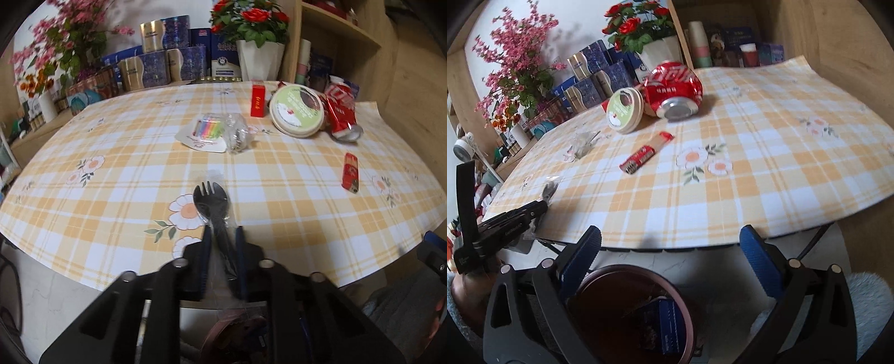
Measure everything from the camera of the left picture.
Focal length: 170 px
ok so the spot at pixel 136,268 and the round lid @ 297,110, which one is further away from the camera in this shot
The round lid @ 297,110 sits farther back.
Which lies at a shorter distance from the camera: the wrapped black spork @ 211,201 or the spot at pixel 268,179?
Going with the wrapped black spork @ 211,201.
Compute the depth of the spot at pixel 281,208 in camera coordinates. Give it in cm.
The depth is 15.2 centimeters.
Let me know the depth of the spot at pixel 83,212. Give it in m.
I'd estimate 0.140 meters.
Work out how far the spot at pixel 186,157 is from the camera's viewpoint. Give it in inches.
It's roughly 8.0 inches from the lens.
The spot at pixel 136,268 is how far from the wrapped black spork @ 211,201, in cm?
About 8.5 centimeters apart.
